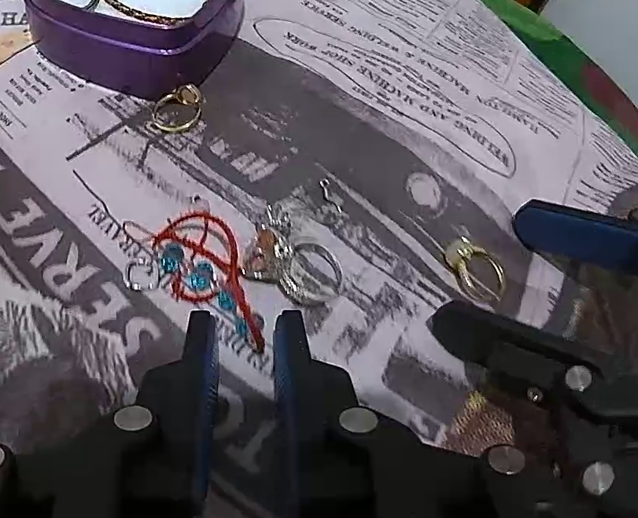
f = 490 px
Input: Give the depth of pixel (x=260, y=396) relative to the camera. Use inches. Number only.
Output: 4.7
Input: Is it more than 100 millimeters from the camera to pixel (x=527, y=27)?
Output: yes
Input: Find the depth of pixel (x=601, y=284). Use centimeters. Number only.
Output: 16.6
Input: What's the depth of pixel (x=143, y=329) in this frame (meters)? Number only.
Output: 0.122
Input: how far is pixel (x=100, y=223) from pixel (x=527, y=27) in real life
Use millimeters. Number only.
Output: 288
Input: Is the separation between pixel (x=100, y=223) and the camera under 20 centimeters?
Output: yes
